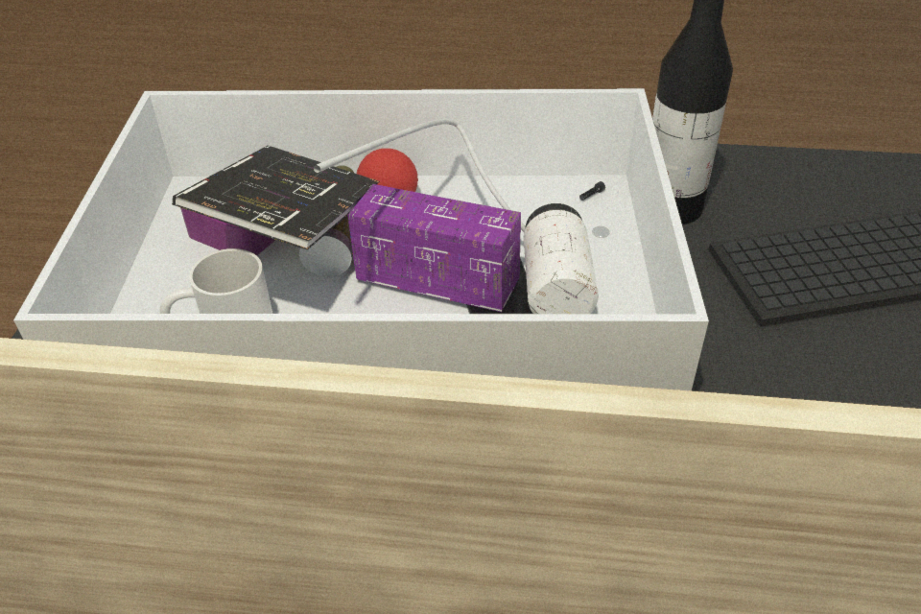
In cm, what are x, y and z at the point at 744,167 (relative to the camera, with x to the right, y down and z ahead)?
(36.8, -18.0, 112.1)

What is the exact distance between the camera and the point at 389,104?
3.423 ft

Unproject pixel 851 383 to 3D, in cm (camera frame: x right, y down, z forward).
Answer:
(38.1, 7.4, 84.6)

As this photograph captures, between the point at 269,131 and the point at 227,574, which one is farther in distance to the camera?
the point at 269,131

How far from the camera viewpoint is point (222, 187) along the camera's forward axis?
2.823ft

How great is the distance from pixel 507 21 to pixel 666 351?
8.899ft

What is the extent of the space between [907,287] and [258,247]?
713 millimetres

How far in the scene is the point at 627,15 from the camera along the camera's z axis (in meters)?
3.263

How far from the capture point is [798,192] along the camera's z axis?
1079mm

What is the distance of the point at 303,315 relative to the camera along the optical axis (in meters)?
0.753

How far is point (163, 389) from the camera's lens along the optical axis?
476 mm

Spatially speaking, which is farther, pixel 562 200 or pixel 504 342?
pixel 562 200

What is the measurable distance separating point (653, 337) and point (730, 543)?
0.268 meters

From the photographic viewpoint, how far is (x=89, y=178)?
2.521 m

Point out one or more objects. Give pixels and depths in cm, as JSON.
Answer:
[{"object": "box", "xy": [436, 246], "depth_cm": 88.2}, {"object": "jar", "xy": [558, 262], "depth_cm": 84.4}]

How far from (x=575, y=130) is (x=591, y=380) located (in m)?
0.392

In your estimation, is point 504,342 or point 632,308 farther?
point 632,308

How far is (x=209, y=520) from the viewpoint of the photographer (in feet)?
1.846
